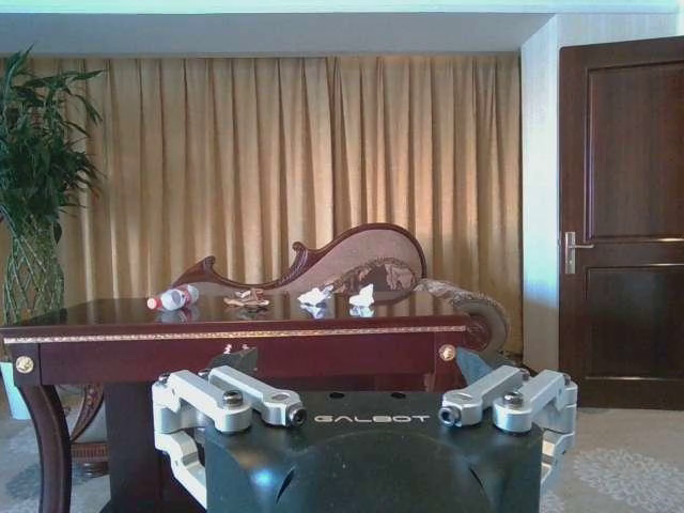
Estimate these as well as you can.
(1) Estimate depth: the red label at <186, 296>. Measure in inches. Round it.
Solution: Around 49 inches
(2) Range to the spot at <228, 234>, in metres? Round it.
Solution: Around 3.18 metres
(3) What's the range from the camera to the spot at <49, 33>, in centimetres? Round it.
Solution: Around 254 centimetres
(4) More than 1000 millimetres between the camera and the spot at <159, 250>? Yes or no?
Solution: Yes
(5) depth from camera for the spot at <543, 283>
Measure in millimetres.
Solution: Around 2597 millimetres
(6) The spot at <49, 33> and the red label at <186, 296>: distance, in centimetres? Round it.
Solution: Around 237 centimetres
